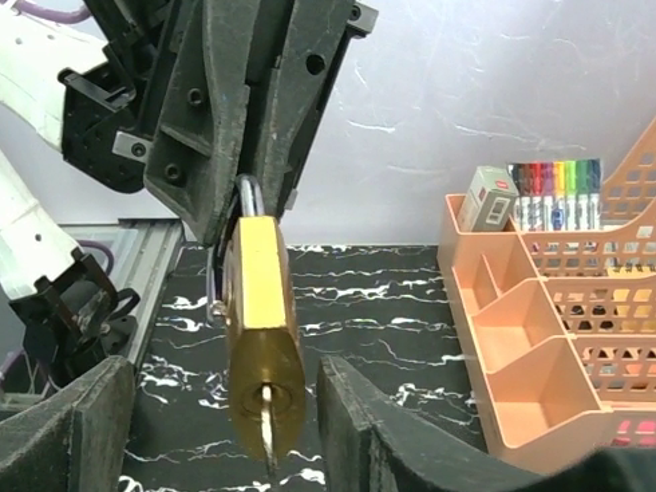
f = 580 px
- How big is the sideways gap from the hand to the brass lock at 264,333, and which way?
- 1.0 cm right
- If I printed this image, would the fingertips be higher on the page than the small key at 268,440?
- yes
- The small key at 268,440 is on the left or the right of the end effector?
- right
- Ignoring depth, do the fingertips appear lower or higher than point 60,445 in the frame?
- higher
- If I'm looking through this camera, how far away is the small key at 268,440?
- approximately 12.4 cm
